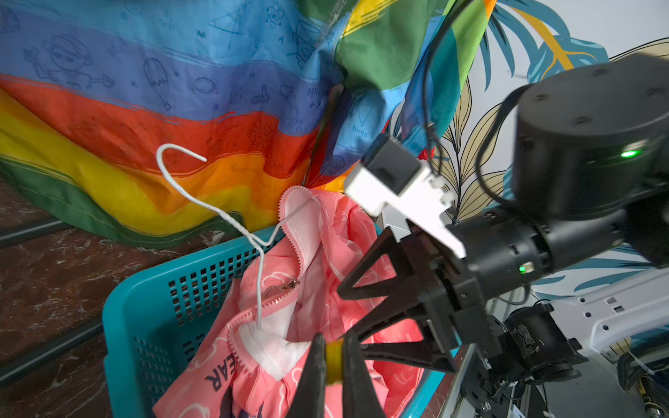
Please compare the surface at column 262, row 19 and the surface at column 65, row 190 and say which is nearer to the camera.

the surface at column 262, row 19

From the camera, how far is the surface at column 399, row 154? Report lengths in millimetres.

141 mm

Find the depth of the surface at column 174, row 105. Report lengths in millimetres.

215 mm

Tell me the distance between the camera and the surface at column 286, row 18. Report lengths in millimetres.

218 mm

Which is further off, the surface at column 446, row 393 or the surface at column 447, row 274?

the surface at column 446, row 393

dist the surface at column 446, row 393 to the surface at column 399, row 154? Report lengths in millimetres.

407 mm

